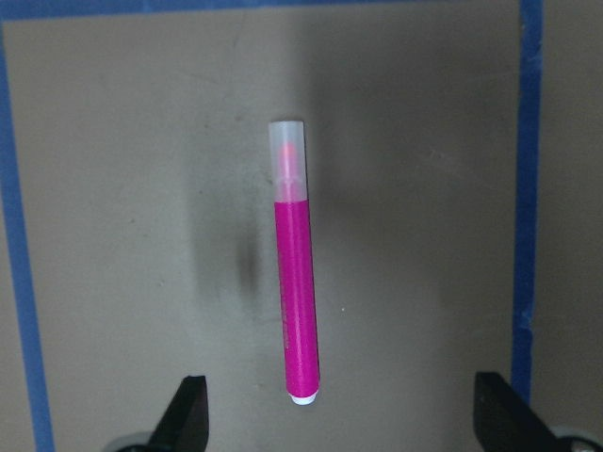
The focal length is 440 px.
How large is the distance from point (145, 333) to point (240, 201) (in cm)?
8.1

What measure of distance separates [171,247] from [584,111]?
0.200 metres

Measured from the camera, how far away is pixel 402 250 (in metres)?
0.207

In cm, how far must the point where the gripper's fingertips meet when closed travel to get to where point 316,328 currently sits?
5.2

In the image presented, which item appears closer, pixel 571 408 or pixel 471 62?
pixel 471 62

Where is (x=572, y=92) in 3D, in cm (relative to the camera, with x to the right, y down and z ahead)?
(12.0, -6.0, 19.5)

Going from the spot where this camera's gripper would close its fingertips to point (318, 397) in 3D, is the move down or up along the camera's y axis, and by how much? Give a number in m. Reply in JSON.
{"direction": "down", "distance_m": 0.028}

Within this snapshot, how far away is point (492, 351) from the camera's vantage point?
214 mm

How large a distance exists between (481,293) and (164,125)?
0.552ft

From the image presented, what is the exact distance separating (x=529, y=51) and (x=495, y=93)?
0.023 m

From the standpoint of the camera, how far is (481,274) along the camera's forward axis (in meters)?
0.208

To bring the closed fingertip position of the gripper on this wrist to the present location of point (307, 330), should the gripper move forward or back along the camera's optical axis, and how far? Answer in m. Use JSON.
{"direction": "forward", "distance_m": 0.042}

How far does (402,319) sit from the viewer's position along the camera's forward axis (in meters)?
0.212

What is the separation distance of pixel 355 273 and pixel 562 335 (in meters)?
0.106

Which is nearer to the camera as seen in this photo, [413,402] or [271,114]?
[271,114]

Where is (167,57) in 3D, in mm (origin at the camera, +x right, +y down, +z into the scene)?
(-61, -76, 195)

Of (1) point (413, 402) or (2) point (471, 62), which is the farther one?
(1) point (413, 402)

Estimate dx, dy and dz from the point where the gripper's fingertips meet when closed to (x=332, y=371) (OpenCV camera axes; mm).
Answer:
(1, 14, 56)

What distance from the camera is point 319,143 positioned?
200 millimetres

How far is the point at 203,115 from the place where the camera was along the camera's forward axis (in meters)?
0.198

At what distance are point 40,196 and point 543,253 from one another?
9.36 inches

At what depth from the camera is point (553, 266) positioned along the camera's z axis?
0.207 meters

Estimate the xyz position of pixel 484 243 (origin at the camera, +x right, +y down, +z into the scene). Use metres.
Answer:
(0.085, 0.007, 0.205)

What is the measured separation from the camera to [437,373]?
0.708 ft

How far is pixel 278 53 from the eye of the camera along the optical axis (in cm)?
19.4
